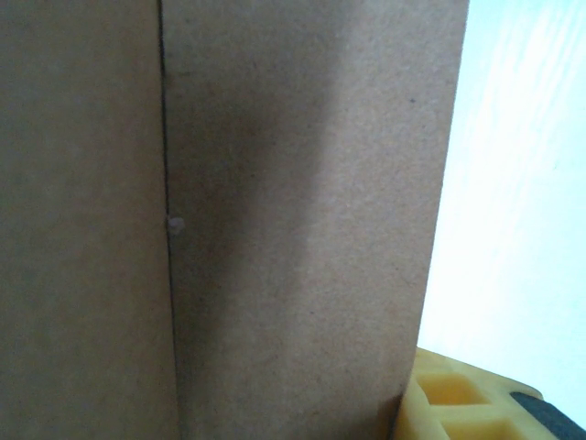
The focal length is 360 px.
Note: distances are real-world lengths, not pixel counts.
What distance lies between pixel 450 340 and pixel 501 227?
0.192 feet

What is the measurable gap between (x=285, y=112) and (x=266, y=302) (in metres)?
0.028

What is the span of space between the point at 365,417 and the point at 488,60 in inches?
5.69

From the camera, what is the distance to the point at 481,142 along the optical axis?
151mm

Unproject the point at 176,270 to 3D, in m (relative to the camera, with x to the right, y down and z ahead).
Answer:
(-0.017, 0.007, 0.052)

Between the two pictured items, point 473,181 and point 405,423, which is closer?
point 405,423

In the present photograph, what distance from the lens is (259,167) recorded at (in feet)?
0.167

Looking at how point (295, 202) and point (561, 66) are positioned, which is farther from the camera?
point (561, 66)

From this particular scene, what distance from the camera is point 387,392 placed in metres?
0.063

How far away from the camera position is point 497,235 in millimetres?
160

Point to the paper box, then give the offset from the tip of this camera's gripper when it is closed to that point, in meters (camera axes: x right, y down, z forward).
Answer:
(293, 202), offset (-0.001, -0.037, -0.040)

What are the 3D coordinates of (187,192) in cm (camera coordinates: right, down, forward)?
(-1.4, -0.4, 5.0)

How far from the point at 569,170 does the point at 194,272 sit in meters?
0.167

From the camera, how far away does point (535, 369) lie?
0.172 metres

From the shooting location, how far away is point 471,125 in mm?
150

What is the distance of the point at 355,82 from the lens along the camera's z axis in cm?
5.0

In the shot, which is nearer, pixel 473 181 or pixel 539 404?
pixel 539 404

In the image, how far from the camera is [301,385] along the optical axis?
0.196ft
